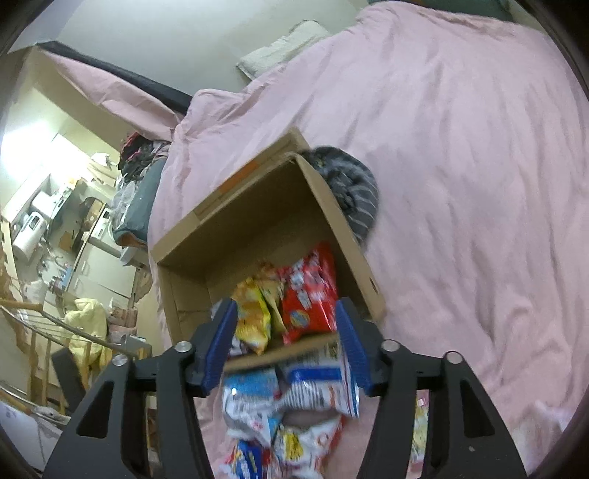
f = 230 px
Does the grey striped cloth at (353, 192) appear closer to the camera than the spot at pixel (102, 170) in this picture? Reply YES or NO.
YES
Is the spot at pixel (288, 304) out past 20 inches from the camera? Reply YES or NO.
NO
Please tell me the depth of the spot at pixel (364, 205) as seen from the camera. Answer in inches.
roughly 11.0 inches
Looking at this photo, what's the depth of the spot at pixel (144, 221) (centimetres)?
roughly 57.2 centimetres
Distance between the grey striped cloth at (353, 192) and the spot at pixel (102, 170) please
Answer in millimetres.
roughly 3261 millimetres
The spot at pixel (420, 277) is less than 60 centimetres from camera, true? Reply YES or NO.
YES
